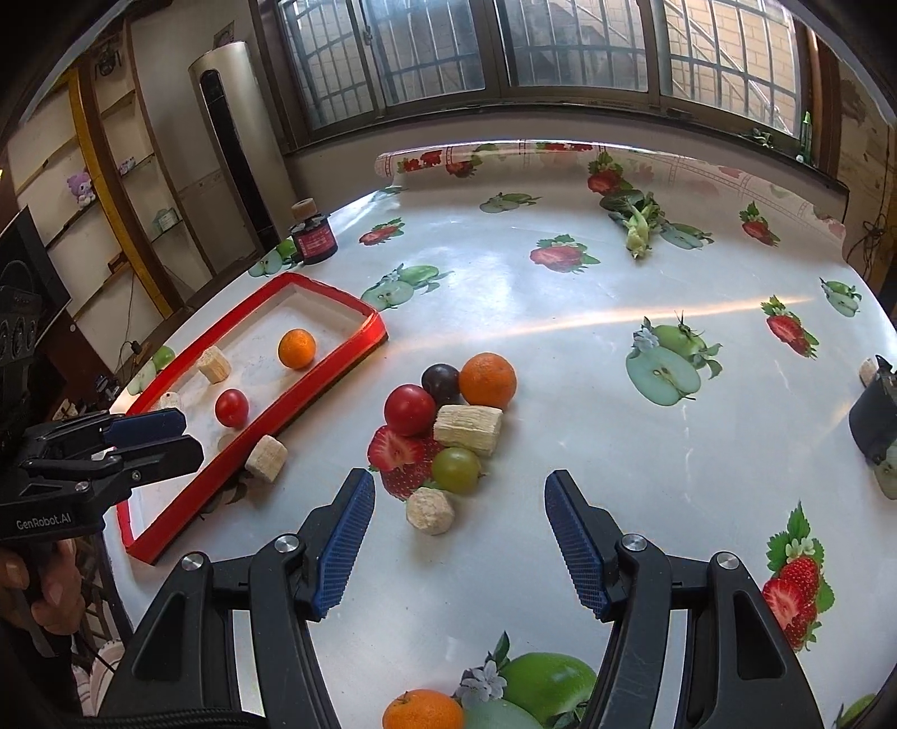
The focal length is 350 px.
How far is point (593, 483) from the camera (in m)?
0.179
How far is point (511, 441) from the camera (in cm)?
20.7
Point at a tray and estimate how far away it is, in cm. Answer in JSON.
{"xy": [341, 322], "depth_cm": 32.1}
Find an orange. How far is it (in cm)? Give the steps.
Pixel: (487, 381)
Opposite edges: (459, 375), (516, 383)
Apparent size = sqrt((516 - 459)^2 + (383 - 375)^2) = 58 px
Actual size: about 3.6 cm
Distance from the camera = focal length * actual size / apparent size = 350 * 3.6 / 58 = 21.7 cm
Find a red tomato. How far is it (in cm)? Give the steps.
Pixel: (409, 411)
Opposite edges: (391, 429), (427, 393)
Apparent size = sqrt((427 - 391)^2 + (429 - 393)^2) = 51 px
Actual size: about 3.2 cm
Distance from the camera = focal length * actual size / apparent size = 350 * 3.2 / 51 = 22.0 cm
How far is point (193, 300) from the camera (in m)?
1.287
